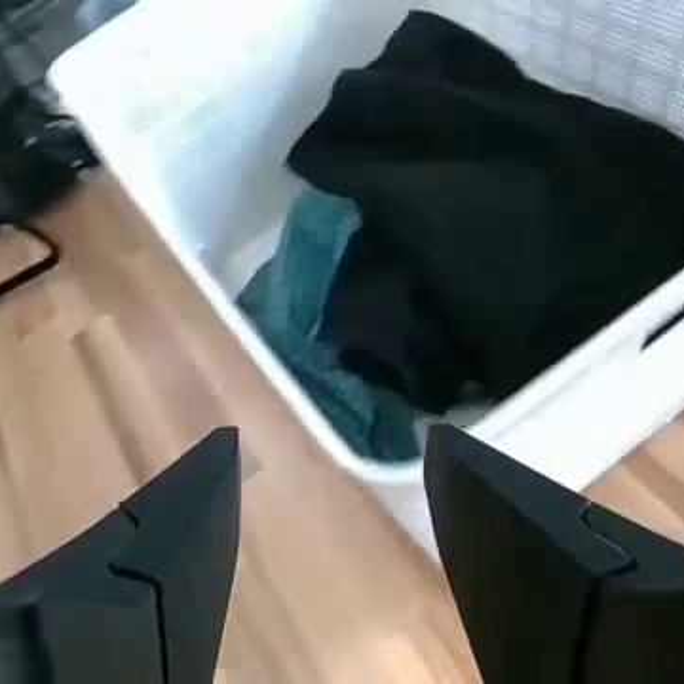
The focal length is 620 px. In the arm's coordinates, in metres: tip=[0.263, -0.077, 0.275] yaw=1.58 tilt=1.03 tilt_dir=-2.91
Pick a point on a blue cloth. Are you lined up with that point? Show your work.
Blue cloth: at (282, 301)
Spot straight below the gripper: (495, 676)
Error right in the picture: about -0.084 m
Error up in the picture: about 0.208 m
Picture right, in the arm's axes = (cos(yaw), sin(yaw)) = (cos(1.58), sin(1.58)) = (-0.009, 1.000)
Picture up, in the arm's axes = (-sin(yaw), cos(yaw)) = (-1.000, -0.009)
Move = error right * picture right + error up * picture up = -0.084 * (-0.009, 1.000) + 0.208 * (-1.000, -0.009) = (-0.207, -0.086) m
Target = tip + move = (0.263, -0.077) + (-0.207, -0.086) = (0.056, -0.163) m
Length of the move = sqrt((-0.207)^2 + (-0.086)^2) = 0.224 m
Lined up (within 0.02 m)? 0.224 >= 0.02, so no
